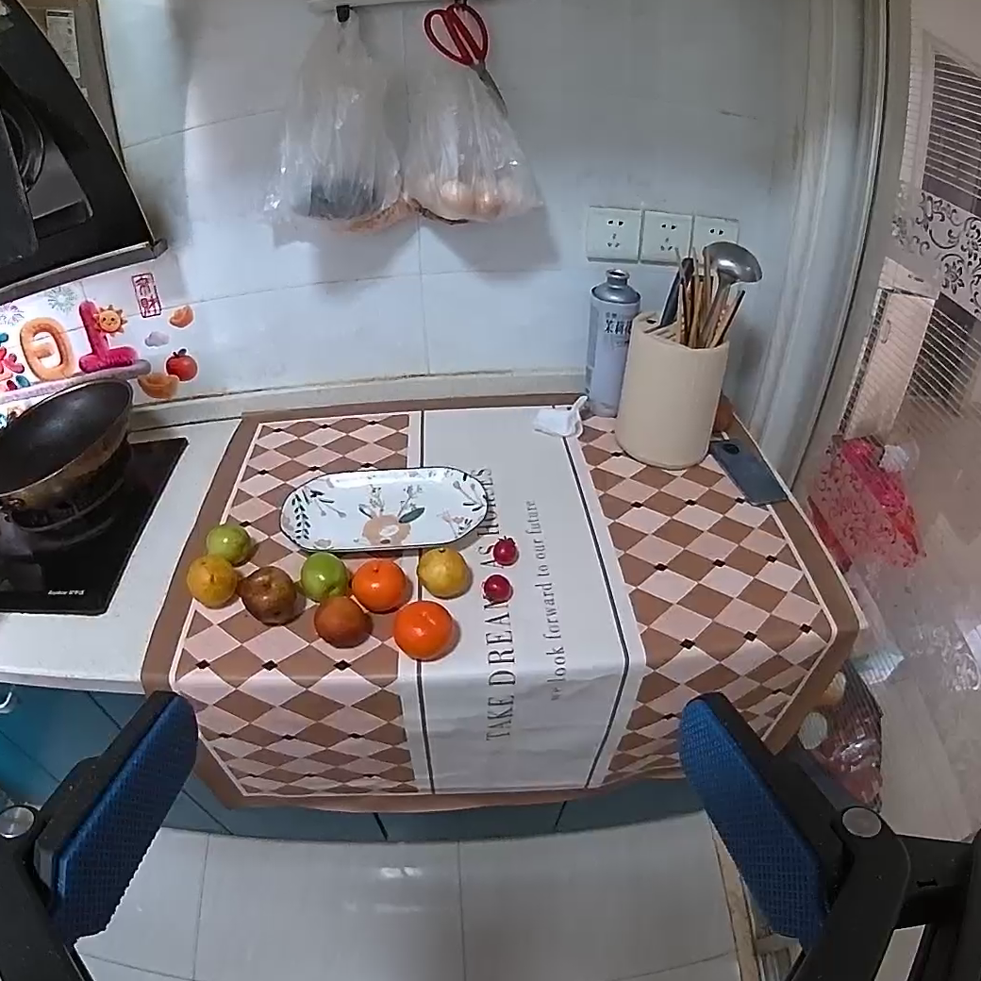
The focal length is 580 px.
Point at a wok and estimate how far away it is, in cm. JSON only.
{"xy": [71, 431], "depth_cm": 86.7}
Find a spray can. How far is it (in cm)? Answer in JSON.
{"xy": [616, 304], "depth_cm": 81.7}
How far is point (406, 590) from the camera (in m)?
0.669
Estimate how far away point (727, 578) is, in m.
0.674
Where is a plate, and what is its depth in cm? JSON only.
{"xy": [401, 507], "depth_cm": 79.5}
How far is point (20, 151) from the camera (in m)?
0.514
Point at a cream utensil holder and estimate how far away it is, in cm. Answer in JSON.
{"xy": [673, 384], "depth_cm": 74.7}
